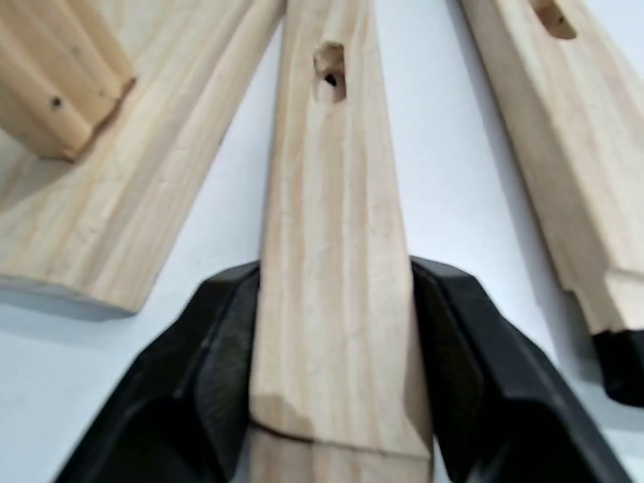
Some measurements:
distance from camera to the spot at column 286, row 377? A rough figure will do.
Approximately 7 cm.
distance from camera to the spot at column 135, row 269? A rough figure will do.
Approximately 9 cm.
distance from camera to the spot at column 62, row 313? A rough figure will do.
Approximately 9 cm.
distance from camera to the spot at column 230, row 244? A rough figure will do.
Approximately 10 cm.
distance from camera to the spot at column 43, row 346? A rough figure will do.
Approximately 8 cm.
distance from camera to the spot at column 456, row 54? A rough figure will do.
Approximately 14 cm.
